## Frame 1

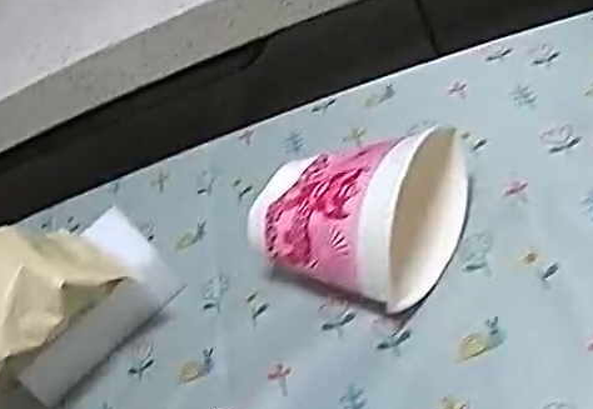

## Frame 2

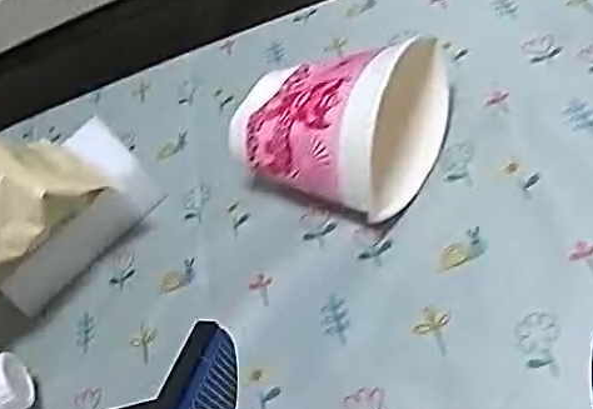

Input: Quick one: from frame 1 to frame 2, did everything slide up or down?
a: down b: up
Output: b
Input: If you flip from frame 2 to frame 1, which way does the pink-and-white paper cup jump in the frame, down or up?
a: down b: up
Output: a
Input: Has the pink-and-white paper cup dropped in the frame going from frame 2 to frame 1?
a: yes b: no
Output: a
